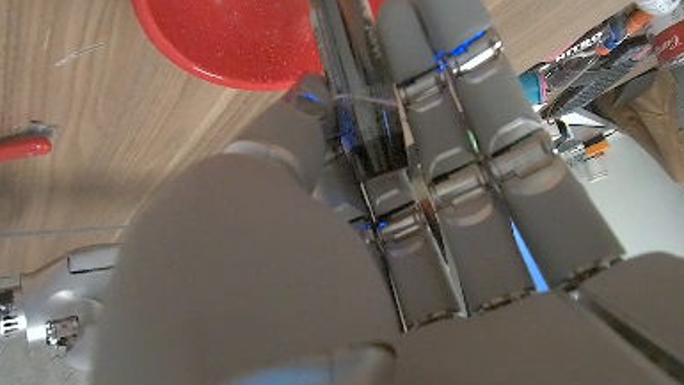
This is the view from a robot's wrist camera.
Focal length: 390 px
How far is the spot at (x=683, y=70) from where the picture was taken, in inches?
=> 51.9 inches
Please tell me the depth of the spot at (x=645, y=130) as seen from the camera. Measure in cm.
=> 144.1 centimeters
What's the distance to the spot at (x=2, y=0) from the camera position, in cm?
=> 22.8 centimeters
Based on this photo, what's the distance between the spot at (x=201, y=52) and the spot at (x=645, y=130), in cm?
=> 168.3 centimeters
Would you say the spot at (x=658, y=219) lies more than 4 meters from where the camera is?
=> nope
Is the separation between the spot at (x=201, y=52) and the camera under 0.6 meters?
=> yep
